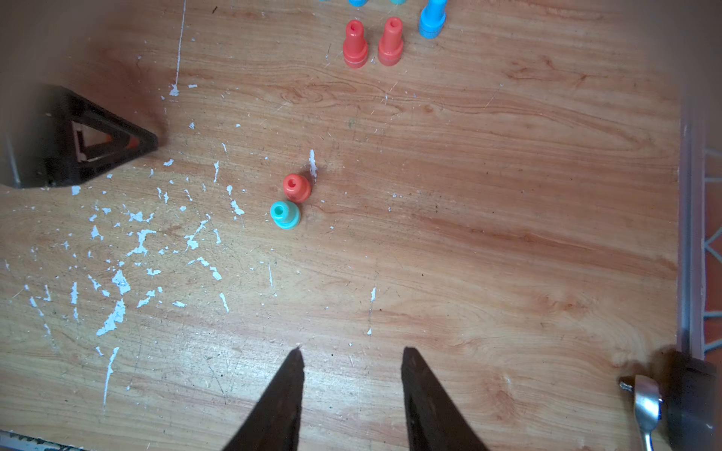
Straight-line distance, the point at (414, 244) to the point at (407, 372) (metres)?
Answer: It comes to 0.179 m.
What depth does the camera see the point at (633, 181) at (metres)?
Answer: 0.261 m from the camera.
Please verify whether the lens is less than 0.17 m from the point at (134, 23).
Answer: No
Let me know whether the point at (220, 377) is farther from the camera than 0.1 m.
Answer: Yes
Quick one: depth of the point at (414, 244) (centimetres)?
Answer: I'd estimate 25.7 cm.
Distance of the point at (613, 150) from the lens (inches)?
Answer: Roughly 10.4 in from the viewpoint.
